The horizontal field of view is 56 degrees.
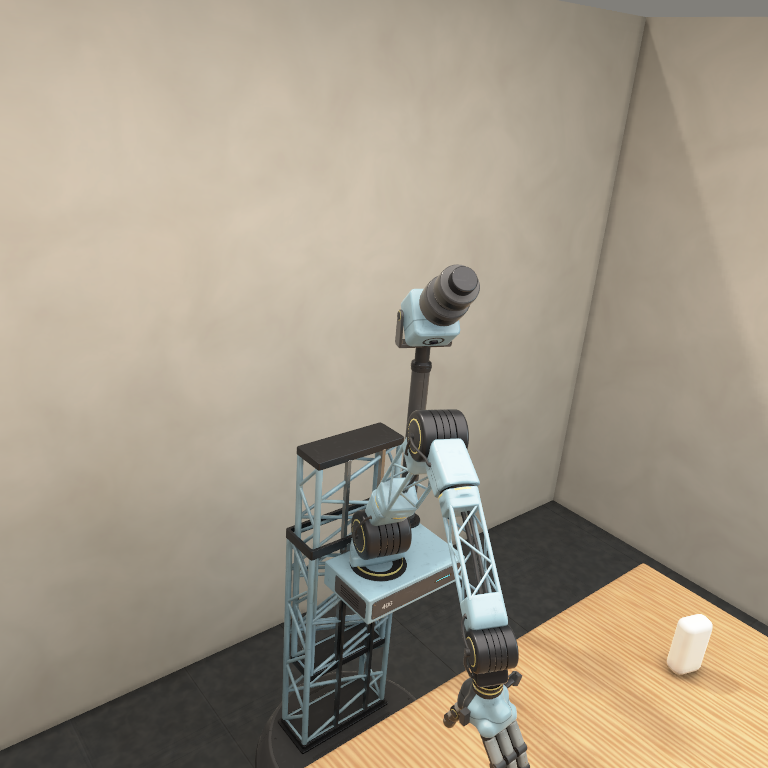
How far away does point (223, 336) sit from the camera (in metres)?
2.52

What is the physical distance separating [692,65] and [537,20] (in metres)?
0.81

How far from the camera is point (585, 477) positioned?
4.13 metres

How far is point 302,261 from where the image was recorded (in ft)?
8.60

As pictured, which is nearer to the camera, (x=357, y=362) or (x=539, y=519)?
(x=357, y=362)

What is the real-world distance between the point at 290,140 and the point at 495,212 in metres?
1.09

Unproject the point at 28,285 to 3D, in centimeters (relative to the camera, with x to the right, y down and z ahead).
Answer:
(-101.0, -28.0, 206.2)

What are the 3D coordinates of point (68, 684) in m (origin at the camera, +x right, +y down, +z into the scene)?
(-1.143, 1.088, 2.629)

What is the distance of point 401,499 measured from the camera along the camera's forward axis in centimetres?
183.7

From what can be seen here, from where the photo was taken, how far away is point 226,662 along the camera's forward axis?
9.827 ft

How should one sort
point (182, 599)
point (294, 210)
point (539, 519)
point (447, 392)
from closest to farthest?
point (294, 210)
point (182, 599)
point (447, 392)
point (539, 519)

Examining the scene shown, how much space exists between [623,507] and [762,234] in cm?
159.8

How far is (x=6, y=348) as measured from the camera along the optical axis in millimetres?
2085

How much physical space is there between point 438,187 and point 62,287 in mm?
1486

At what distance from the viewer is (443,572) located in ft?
6.74

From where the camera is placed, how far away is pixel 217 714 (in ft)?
9.04

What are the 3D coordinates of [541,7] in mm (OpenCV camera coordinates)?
(632, -1511, 2912)

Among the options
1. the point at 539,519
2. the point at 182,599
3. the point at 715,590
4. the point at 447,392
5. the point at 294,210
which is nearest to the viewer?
the point at 294,210

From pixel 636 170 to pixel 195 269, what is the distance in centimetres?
227.0

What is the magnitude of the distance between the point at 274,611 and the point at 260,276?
1514mm

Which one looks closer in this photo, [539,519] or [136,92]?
[136,92]

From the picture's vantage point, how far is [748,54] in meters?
3.03
